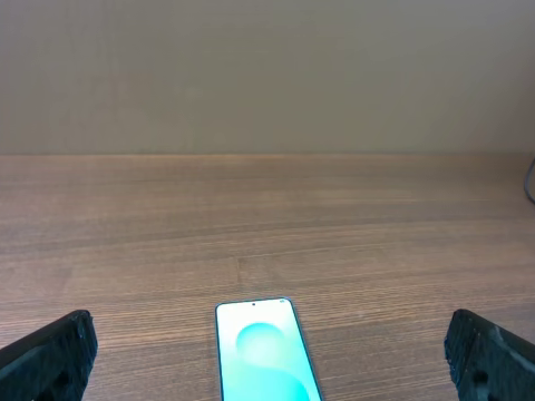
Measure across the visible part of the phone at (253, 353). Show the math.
Real span: about 6.8 cm
Endpoints: (219, 356), (306, 349)
Span in the image = sqrt((306 - 219)^2 + (356 - 349)^2) = 87 px
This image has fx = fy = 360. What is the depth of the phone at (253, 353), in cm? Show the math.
Depth = focal length * real span / span in the image = 360 * 6.8 / 87 = 28.1 cm
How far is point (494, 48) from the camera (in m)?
0.633
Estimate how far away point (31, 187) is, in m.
0.475
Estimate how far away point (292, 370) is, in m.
0.270
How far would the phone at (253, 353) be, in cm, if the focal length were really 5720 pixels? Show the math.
Depth = focal length * real span / span in the image = 5720 * 6.8 / 87 = 447.1 cm
